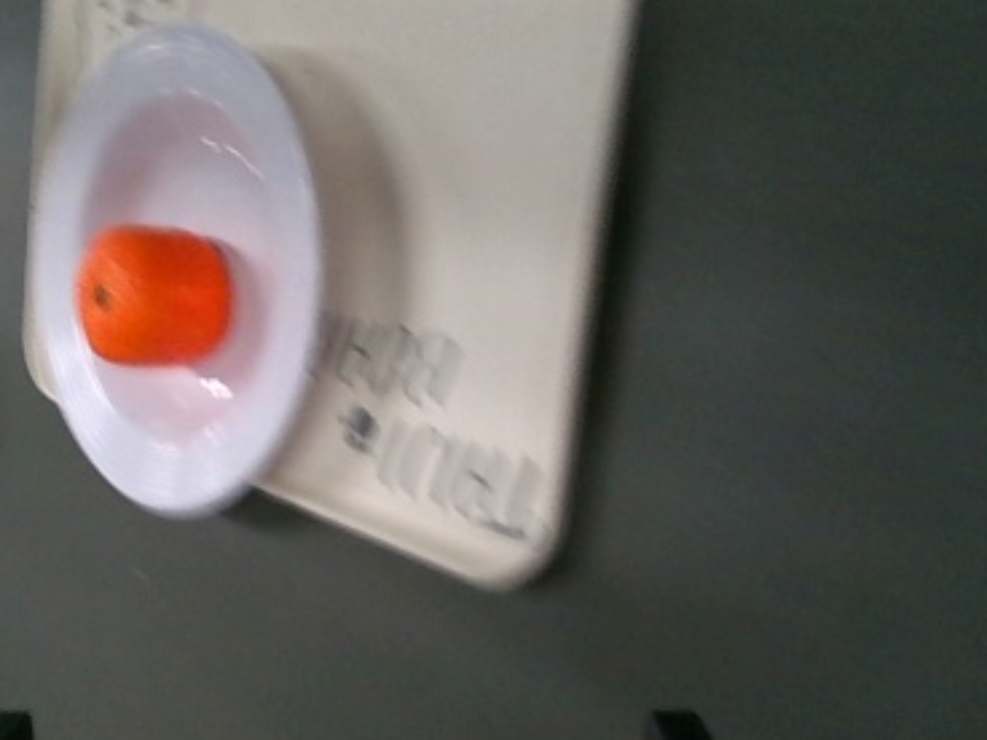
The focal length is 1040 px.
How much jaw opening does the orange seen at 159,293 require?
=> It measures about 0.070 metres.
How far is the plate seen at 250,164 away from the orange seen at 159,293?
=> roughly 0.073 metres
